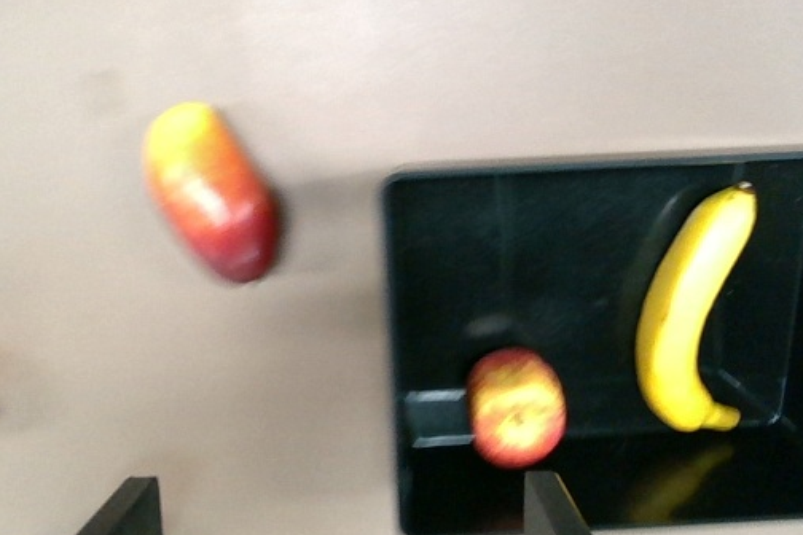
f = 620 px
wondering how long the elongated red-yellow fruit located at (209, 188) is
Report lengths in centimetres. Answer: Maybe 11.8 centimetres.
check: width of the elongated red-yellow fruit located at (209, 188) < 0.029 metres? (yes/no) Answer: No
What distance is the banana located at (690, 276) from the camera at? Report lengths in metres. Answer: 0.429 metres.
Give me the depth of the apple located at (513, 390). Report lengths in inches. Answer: The camera is 16.5 inches from the apple located at (513, 390).
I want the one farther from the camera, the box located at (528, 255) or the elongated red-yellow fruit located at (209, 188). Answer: I'd go with the box.
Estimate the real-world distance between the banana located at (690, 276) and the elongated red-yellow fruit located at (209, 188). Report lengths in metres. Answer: They're about 0.330 metres apart.
